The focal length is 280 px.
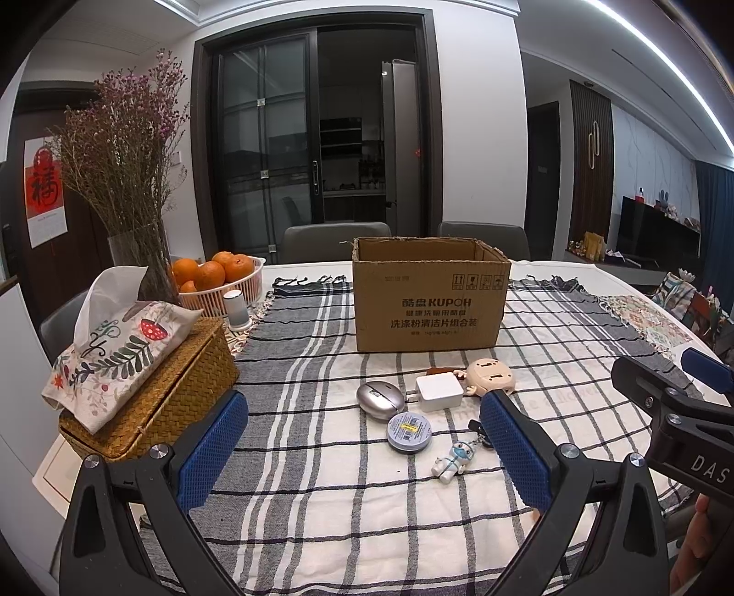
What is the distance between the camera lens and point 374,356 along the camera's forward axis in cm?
43.4

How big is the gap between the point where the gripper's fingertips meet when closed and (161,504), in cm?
10.1

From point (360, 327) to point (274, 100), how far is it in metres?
1.71

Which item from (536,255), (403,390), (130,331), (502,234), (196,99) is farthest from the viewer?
(536,255)

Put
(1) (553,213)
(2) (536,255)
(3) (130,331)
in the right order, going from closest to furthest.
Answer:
(3) (130,331) < (1) (553,213) < (2) (536,255)

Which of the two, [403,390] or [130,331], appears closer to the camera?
[130,331]

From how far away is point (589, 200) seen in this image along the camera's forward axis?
209.8 cm

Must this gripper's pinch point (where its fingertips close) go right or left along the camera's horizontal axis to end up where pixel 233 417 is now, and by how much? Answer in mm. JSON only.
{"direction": "left", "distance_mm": 50}

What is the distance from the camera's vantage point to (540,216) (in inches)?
110.40

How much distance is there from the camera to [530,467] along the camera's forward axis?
0.07 metres

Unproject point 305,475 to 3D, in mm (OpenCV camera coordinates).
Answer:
(-60, 168, 251)

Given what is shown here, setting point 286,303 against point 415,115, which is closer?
point 286,303

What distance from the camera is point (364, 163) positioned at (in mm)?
3421

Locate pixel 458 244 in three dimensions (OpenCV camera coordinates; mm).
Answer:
(176, -125, 492)

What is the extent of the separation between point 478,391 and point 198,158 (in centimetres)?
192.8

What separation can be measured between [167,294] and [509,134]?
6.175 feet

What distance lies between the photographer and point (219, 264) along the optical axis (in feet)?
1.76

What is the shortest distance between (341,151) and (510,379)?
375.4 cm

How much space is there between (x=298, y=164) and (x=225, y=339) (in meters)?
1.52

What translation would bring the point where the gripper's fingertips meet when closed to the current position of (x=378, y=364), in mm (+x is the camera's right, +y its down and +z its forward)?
(22, 44, 286)

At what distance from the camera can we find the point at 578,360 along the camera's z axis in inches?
14.91

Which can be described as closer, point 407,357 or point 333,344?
point 407,357

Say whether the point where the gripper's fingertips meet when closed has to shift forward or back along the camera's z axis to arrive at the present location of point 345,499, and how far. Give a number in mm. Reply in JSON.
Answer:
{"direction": "forward", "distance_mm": 97}

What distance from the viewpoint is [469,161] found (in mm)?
1425

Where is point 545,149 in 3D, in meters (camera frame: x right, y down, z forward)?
(2.147, -1.917, 2.407)

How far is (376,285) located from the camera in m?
0.38

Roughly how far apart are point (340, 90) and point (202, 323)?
3.71 meters
